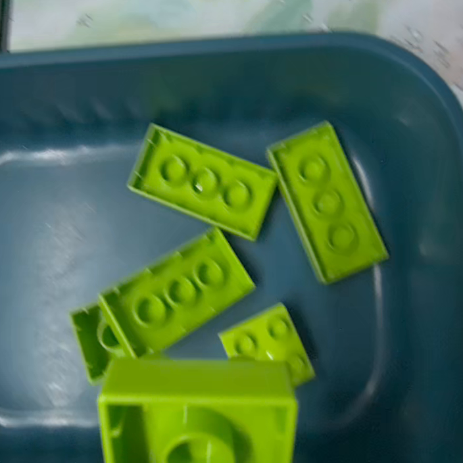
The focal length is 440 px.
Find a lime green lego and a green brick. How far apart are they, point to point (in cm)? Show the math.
Lime green lego: at (196, 419), depth ≈ 7.1 cm
Green brick: at (187, 175), depth ≈ 21.4 cm
Gap in the image plane ≈ 5.4 cm
Depth gap = 21.4 - 7.1 = 14.3 cm
Distance = √(gap in the image plane² + depth gap²) = √(5.4² + 14.3²) = 15.3 cm
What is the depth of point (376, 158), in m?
0.208
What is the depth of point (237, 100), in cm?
19.8
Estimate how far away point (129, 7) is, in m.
0.237
